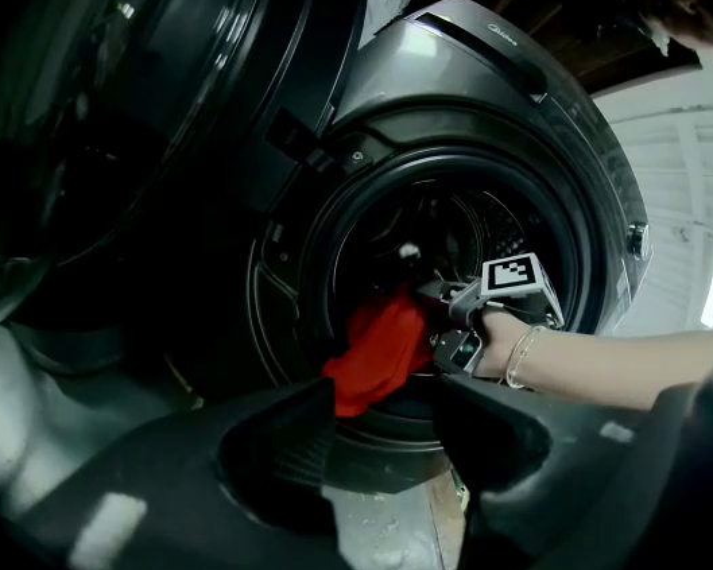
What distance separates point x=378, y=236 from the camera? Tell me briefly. Roughly 63.4 cm.
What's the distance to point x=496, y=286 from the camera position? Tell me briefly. Maybe 18.8 cm.
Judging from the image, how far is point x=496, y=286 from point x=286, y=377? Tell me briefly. roughly 29.1 cm
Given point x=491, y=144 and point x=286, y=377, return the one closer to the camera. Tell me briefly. Point x=491, y=144 is nearer.
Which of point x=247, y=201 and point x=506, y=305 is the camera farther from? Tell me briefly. Point x=506, y=305, I'd say.
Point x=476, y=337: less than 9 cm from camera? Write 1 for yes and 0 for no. 0
